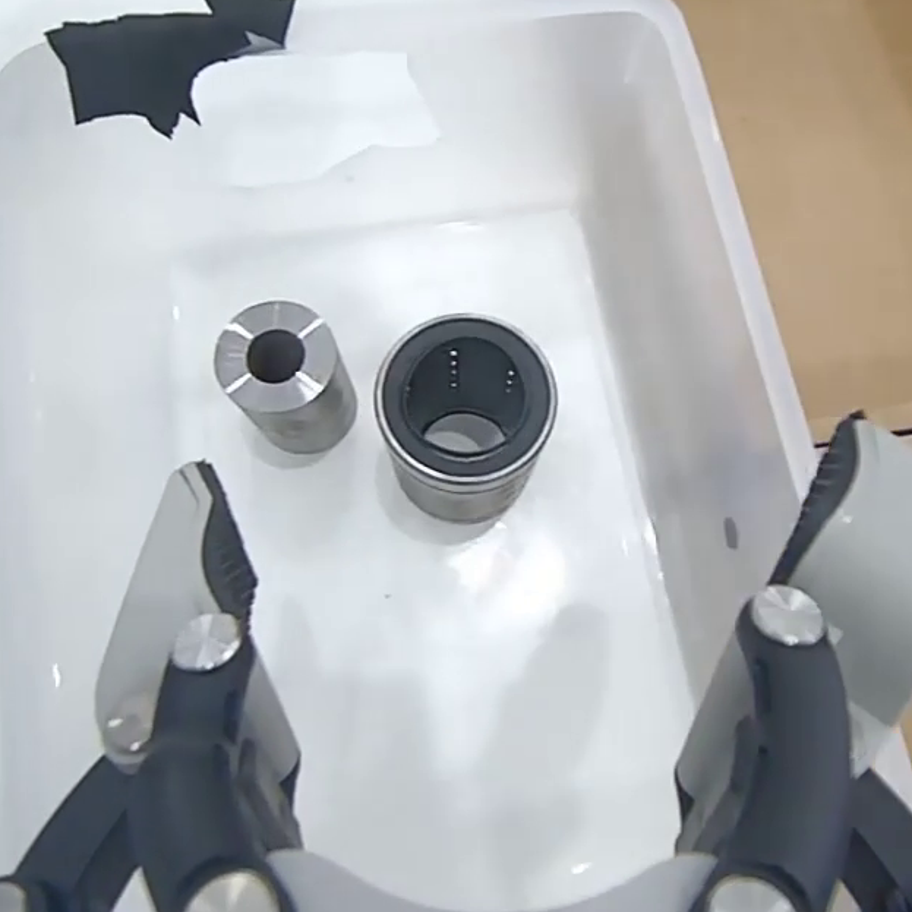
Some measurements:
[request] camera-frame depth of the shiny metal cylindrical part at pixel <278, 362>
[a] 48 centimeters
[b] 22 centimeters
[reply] b
